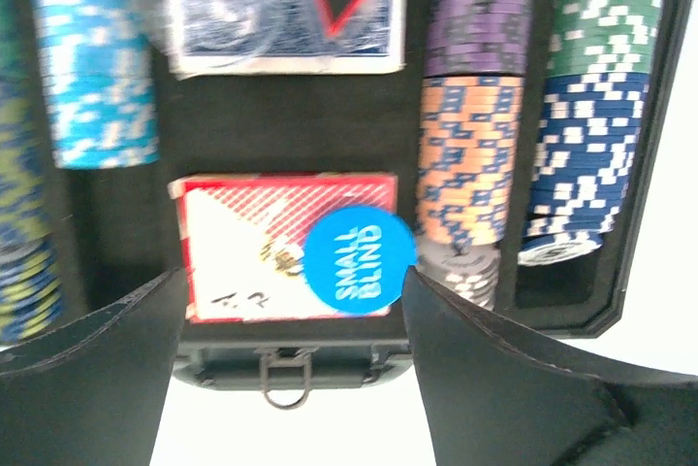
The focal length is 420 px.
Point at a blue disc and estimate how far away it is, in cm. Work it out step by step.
Location: (361, 249)
Edge pixels: (334, 307), (380, 209)
Size in pixels = sqrt((380 - 334)^2 + (307 - 209)^2) = 108 px
Actual size: about 4.7 cm
Depth = focal length * actual size / size in pixels = 420 * 4.7 / 108 = 18.3 cm
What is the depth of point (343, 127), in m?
0.177
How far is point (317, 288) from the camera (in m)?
0.185
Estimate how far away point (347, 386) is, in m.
0.251
